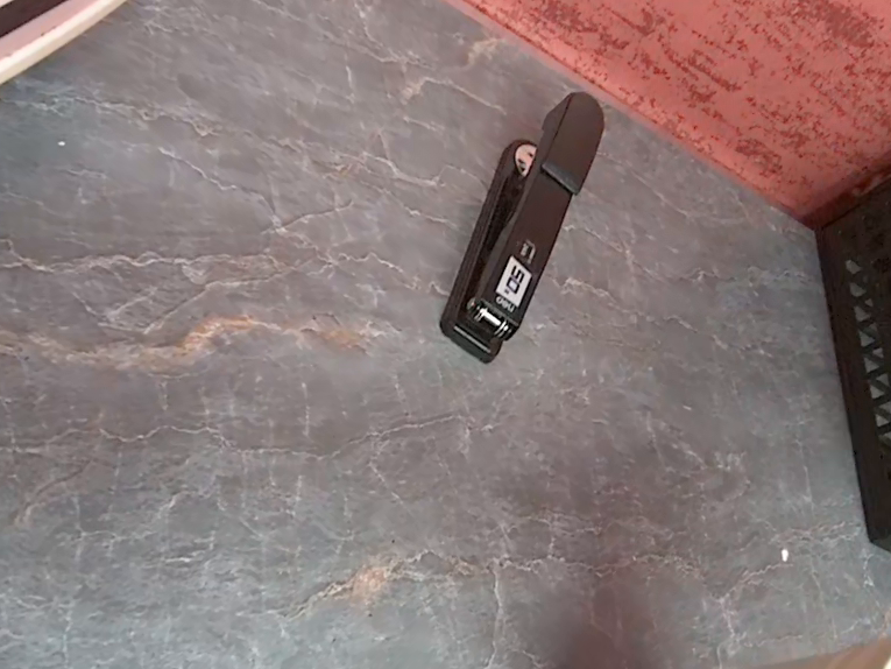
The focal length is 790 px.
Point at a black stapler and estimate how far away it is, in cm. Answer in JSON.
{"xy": [538, 170], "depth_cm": 40.2}
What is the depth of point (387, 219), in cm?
39.6
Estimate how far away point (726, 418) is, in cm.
48.5
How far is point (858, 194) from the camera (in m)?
0.661
